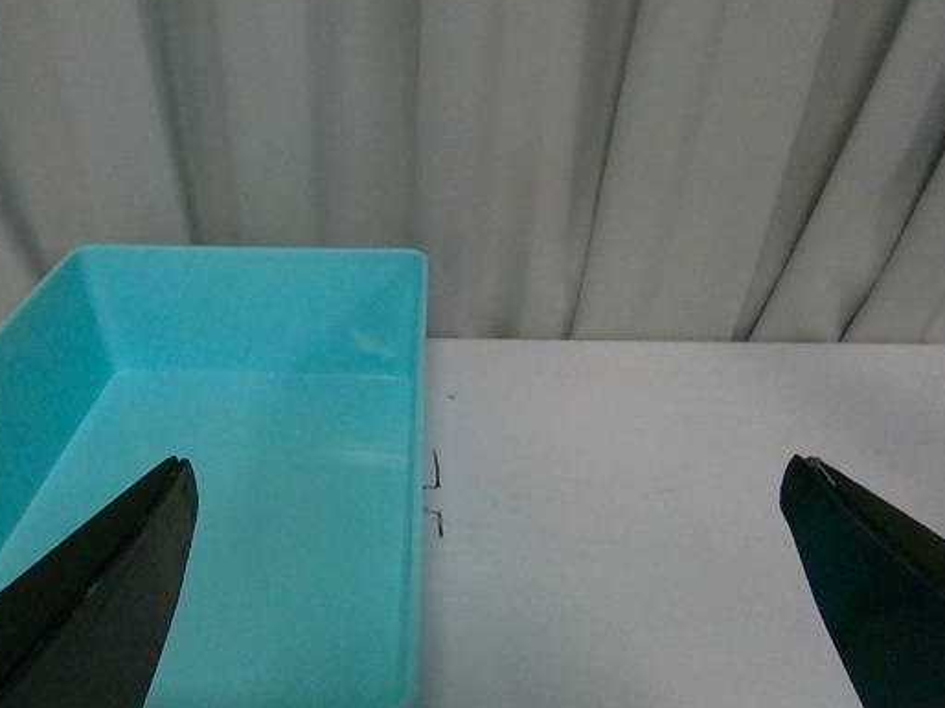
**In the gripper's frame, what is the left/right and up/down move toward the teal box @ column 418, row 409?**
6 millimeters to the left; 169 millimeters down

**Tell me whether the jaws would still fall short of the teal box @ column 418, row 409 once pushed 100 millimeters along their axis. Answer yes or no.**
yes

